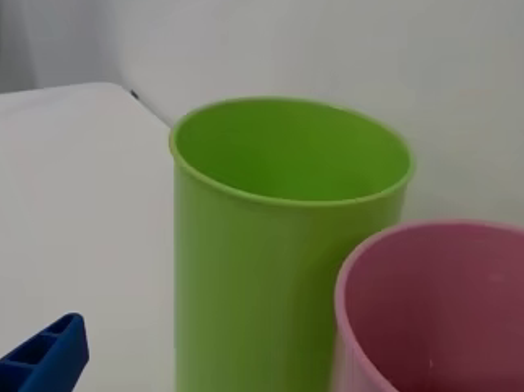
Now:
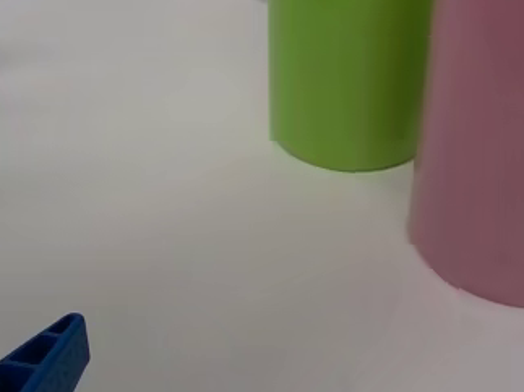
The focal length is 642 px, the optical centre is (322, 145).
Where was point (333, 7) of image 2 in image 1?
[237, 292]
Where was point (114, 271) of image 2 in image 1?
out of view
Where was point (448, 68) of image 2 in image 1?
out of view
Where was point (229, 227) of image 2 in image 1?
out of view
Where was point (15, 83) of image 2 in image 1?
out of view
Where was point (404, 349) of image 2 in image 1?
out of view
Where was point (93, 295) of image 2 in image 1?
out of view
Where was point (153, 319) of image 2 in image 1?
out of view
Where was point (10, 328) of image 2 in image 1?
out of view
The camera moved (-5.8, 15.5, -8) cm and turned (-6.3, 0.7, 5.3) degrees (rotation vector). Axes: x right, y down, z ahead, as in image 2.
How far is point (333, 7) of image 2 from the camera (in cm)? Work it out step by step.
Match in image 1: (237, 292)
Lens distortion: small
With the camera's turn undone = (237, 292) rotated by (6.3, -0.7, -5.3) degrees = (241, 227)
Shift in y = 227 − 7 = 220 px
Pixels from centre = 227 − 145 = 82 px
Depth = (focal length × move down − pixels from centre × move ahead) ÷ shift = (642 × 15.5 − 82 × (-8)) ÷ 220 = (9951 − (-656)) ÷ 220 = 10607 ÷ 220 = 48.2 cm
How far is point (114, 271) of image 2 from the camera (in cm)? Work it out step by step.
Match in image 1: out of view, so can't triangulate
Depth by eye ≈ 43.5 cm
